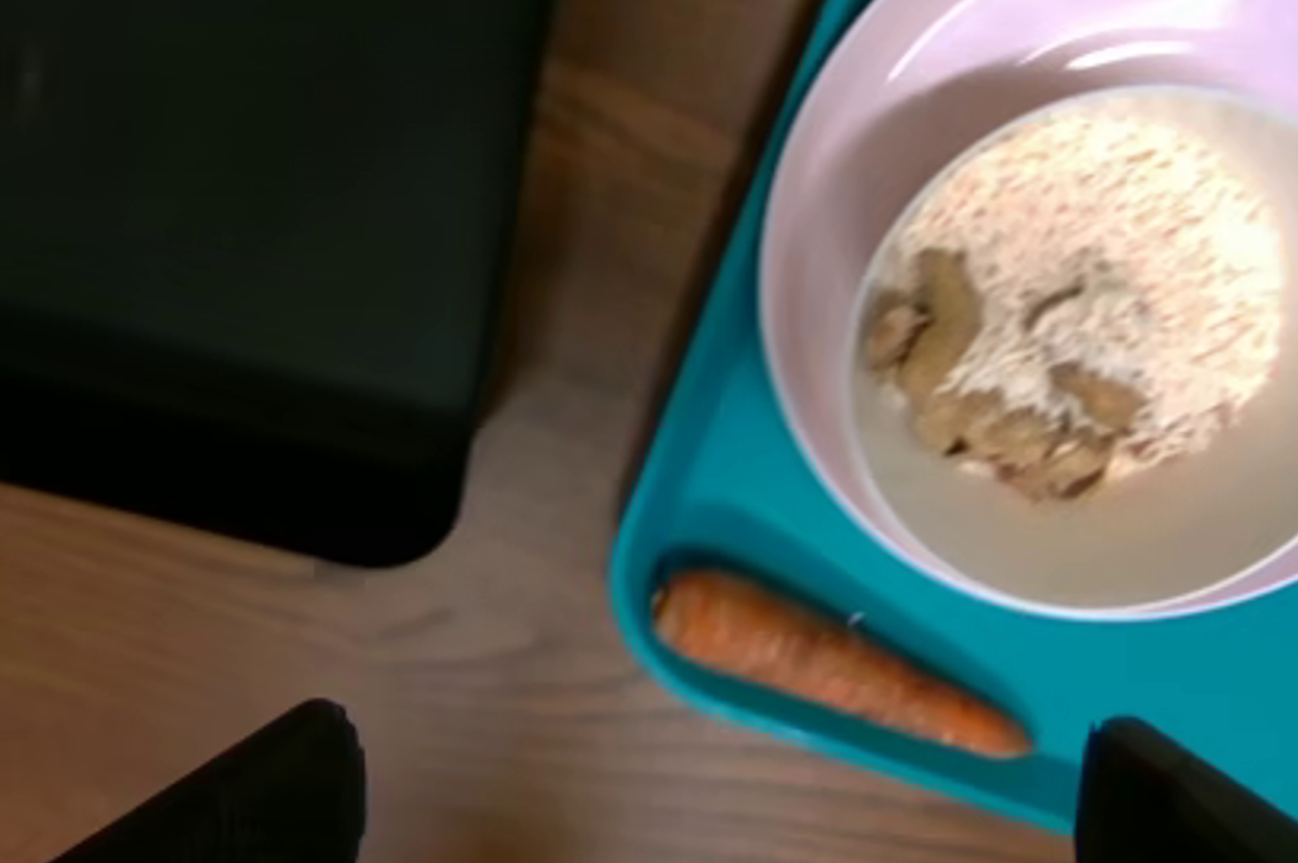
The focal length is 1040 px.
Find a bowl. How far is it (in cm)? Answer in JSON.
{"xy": [1125, 550], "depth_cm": 25.5}
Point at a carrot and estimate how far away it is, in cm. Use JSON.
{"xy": [731, 626], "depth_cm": 27.6}
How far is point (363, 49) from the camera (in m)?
0.251
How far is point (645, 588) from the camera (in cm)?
29.6
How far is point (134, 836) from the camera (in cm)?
6.6
